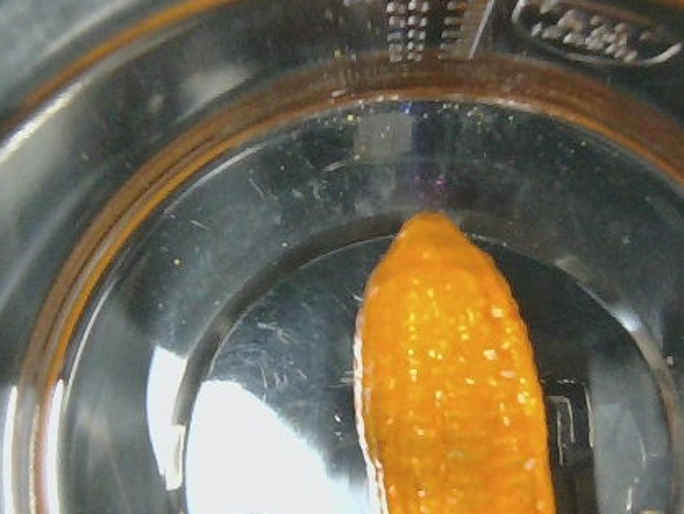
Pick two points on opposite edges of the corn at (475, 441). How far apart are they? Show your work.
Actual size: about 3.7 cm
Edges: (367, 455), (544, 433)
Apparent size = sqrt((544 - 367)^2 + (455 - 433)^2) = 178 px
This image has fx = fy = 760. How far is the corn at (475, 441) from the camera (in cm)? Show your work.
Depth = focal length * actual size / apparent size = 760 * 3.7 / 178 = 15.8 cm
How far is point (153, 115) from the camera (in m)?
0.15
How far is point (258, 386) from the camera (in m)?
0.20
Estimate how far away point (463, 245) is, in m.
0.16
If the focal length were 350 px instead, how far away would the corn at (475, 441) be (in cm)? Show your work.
Depth = focal length * actual size / apparent size = 350 * 3.7 / 178 = 7.3 cm
